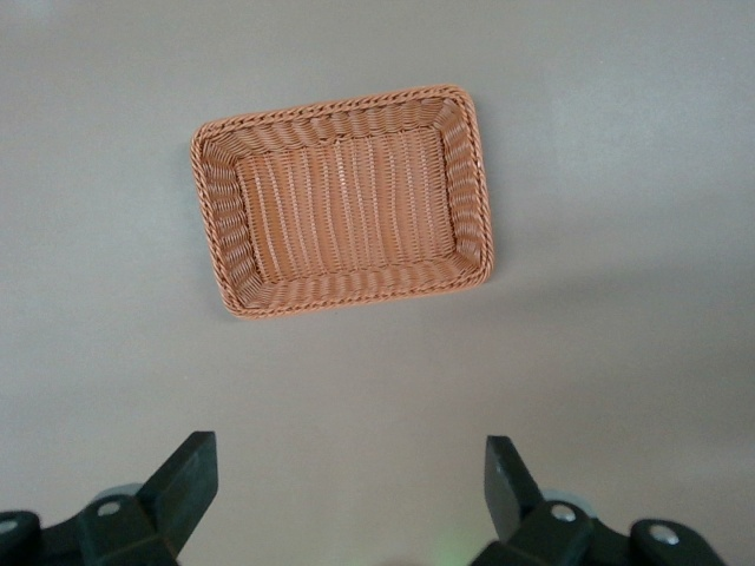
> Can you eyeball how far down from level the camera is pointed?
81°
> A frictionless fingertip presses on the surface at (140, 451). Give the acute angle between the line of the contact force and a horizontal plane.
90°
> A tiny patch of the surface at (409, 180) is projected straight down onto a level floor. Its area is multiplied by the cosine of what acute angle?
1°
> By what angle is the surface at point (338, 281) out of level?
63°
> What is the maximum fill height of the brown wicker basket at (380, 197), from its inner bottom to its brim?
2.3 inches
